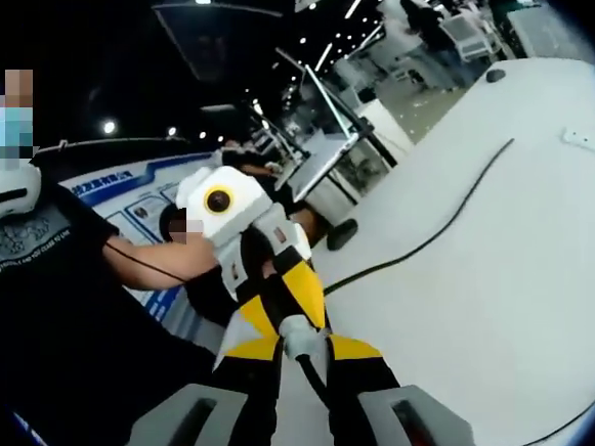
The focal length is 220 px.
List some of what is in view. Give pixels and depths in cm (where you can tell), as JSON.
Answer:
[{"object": "short black cable", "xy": [311, 373]}, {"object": "gland", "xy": [296, 337], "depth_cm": 11.6}]

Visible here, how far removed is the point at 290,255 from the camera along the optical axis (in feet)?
0.551

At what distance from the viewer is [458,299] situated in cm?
21.1

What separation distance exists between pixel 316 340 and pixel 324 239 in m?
0.527

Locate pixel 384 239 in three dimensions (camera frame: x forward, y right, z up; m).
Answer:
(0.423, 0.180, -0.034)

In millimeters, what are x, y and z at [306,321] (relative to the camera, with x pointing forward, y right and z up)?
(128, 6, -63)

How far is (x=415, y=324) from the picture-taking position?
240mm

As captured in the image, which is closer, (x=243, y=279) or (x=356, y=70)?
(x=243, y=279)

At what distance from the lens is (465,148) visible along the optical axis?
370mm

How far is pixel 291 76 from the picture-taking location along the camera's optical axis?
14.190 ft

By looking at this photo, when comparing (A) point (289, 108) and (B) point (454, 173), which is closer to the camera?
(B) point (454, 173)

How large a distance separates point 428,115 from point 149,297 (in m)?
3.683

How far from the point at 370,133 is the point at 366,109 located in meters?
1.270

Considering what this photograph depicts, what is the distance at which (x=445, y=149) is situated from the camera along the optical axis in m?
0.433

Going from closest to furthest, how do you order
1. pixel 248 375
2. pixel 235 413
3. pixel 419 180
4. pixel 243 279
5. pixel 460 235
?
pixel 235 413 < pixel 248 375 < pixel 243 279 < pixel 460 235 < pixel 419 180

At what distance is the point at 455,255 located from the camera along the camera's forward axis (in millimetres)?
258

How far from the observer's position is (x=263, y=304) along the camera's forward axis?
5.99 inches

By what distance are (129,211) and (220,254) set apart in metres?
1.807
